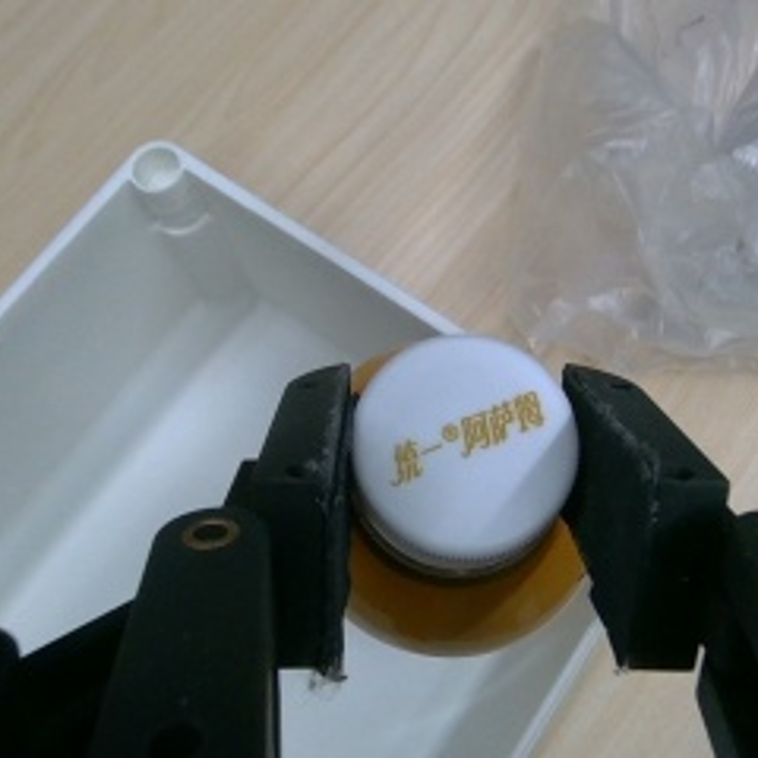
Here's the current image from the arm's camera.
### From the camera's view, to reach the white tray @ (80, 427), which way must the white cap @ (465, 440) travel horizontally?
left

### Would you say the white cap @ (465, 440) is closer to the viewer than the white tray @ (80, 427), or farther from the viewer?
closer

